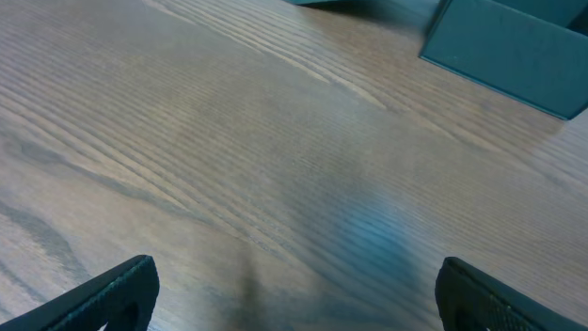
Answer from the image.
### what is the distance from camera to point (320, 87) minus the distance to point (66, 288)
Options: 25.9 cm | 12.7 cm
12.7 cm

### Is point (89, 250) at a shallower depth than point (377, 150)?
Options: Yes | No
Yes

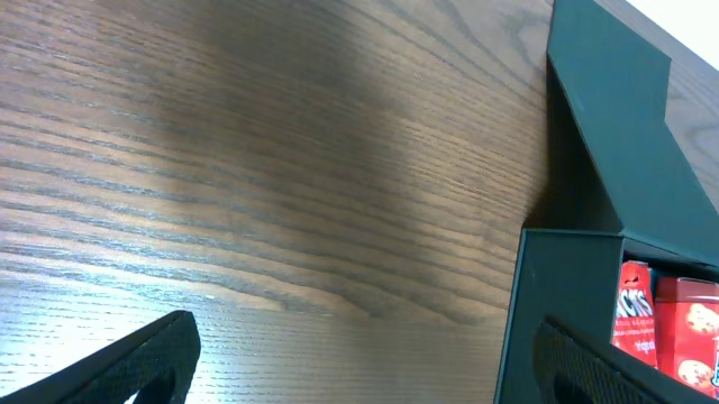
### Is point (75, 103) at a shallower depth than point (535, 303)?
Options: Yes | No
Yes

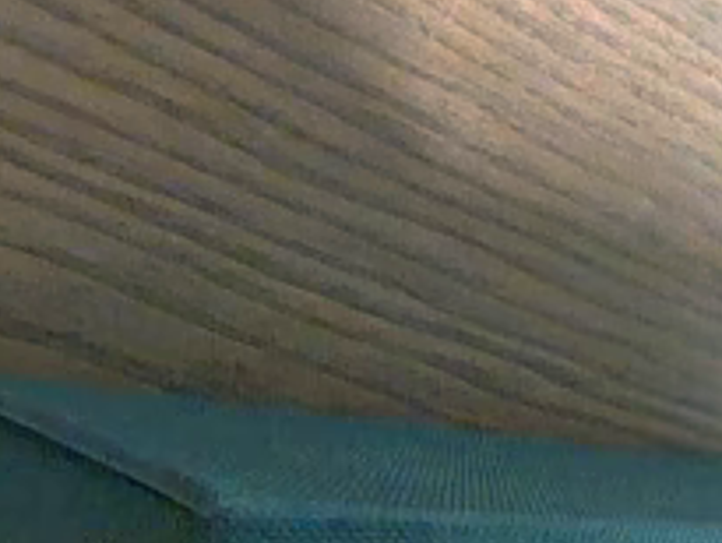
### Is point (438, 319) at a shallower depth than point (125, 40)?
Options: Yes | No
No

